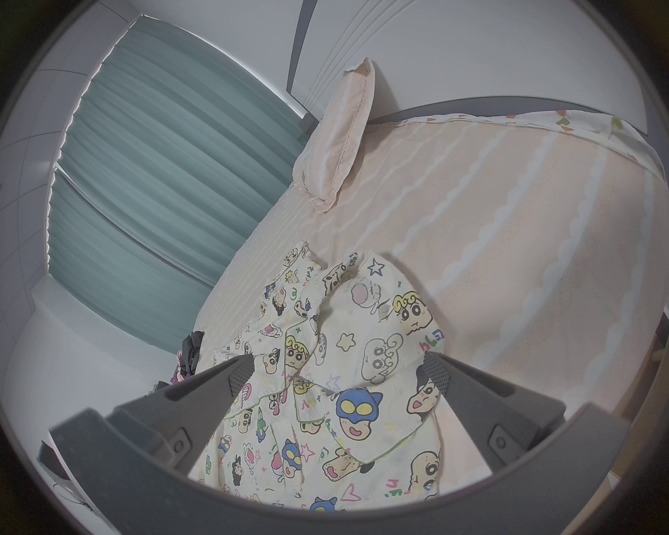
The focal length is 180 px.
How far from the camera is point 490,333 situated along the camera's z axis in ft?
0.363

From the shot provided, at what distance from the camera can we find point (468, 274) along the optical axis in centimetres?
14.7

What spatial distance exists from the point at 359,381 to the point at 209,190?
169.0cm

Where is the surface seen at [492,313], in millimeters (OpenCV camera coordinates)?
(132, 39, 117)

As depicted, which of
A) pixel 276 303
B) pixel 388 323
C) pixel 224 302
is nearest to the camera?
pixel 388 323

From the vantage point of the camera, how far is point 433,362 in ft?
0.245

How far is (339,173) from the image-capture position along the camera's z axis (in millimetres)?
440

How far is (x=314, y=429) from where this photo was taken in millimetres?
157

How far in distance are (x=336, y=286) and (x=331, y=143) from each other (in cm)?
39.8

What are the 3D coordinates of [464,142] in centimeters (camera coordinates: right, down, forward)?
(21.9, -20.9, 22.1)

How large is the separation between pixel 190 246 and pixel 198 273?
292 mm

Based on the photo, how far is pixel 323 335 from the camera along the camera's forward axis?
0.225 meters

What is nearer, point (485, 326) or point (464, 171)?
point (485, 326)

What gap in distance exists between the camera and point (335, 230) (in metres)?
0.363

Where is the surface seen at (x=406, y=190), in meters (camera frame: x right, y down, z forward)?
(0.120, -0.126, 0.271)

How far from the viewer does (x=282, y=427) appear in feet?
0.596

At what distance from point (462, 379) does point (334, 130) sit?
0.537m

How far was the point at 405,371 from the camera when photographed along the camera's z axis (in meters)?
0.117

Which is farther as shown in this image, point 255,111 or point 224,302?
point 255,111

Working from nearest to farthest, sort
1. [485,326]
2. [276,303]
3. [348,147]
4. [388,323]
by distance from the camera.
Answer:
1. [485,326]
2. [388,323]
3. [276,303]
4. [348,147]

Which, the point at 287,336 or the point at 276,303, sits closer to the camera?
the point at 287,336

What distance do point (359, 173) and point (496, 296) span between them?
0.412 m

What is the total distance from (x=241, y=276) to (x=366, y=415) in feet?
2.615
